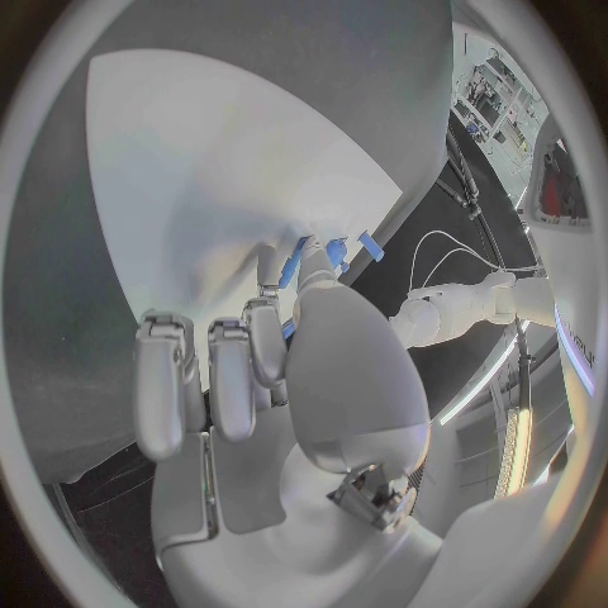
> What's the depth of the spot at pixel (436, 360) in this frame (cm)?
Roughly 85.7 cm from the viewpoint.
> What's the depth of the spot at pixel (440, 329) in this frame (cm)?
Roughly 29.8 cm from the viewpoint.
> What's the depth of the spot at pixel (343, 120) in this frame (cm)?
Roughly 7.8 cm from the viewpoint.
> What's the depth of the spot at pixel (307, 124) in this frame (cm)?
Roughly 6.8 cm from the viewpoint.
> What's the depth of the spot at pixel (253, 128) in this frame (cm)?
Roughly 5.5 cm from the viewpoint.
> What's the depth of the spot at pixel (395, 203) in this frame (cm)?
Roughly 28.4 cm from the viewpoint.
